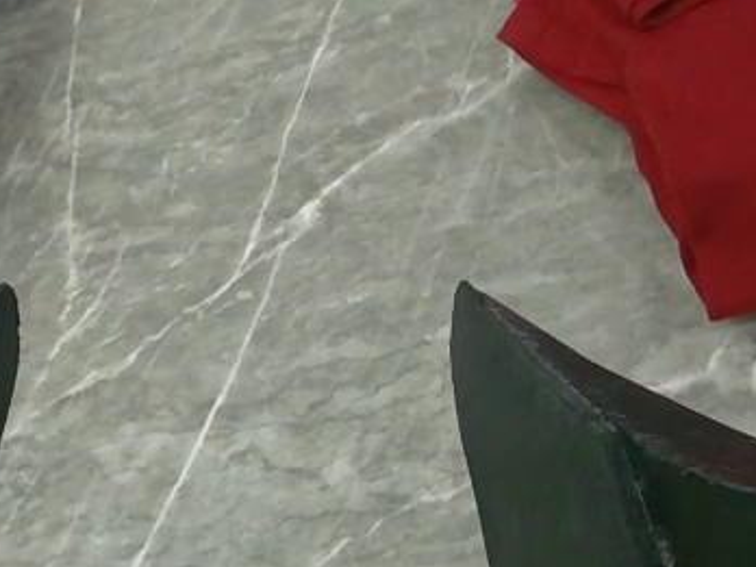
**After a 9 cm push forward along its pointing axis, is the end effector still shy of the cloth near (737, 5)? True or false?**
True

**Right or left: which way to slide the gripper toward the cloth near (737, 5)?**
Right

